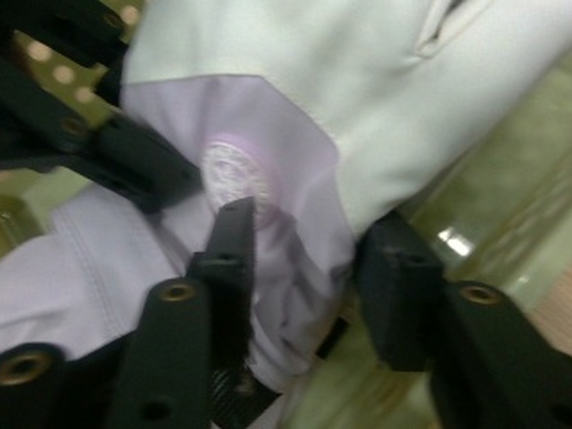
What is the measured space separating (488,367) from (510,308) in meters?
0.017

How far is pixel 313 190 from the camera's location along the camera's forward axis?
0.284ft

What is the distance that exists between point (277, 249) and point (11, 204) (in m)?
0.174

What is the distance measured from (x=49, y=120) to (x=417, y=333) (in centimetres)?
9.7

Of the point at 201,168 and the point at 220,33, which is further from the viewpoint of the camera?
the point at 201,168

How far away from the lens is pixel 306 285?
9.2 cm

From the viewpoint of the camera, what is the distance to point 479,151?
16.7 centimetres

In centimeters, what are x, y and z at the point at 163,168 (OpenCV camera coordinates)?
(-3.8, -1.4, 11.7)

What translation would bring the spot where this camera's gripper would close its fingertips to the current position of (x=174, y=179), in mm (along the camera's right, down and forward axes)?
(-36, -19, 3)

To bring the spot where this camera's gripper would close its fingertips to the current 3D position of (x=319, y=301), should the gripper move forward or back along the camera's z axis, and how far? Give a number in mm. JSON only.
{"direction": "back", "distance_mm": 21}

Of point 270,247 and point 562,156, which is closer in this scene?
point 270,247

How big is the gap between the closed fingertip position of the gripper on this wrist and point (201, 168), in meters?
0.038

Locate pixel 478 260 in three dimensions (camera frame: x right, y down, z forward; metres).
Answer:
(0.074, 0.018, 0.153)

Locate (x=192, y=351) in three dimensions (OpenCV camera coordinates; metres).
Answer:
(-0.013, 0.020, 0.055)

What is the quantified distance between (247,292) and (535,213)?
131 mm

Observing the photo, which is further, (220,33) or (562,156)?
(562,156)

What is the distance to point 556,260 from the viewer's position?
14.9cm

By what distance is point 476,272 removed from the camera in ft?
0.495

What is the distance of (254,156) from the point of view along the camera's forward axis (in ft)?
0.308

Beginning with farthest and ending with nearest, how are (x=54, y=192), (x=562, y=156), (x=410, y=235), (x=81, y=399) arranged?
(x=54, y=192) → (x=562, y=156) → (x=410, y=235) → (x=81, y=399)

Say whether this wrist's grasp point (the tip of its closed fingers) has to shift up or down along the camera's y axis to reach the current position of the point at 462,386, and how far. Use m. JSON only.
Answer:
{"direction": "down", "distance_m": 0.020}

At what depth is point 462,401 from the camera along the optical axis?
6.5cm

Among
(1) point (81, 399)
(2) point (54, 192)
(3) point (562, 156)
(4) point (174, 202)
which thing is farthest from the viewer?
(2) point (54, 192)

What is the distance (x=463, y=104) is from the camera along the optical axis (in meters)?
0.074

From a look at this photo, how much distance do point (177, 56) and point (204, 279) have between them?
2.72 inches

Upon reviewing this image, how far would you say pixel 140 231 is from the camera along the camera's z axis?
108 millimetres

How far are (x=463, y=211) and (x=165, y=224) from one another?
0.116 m
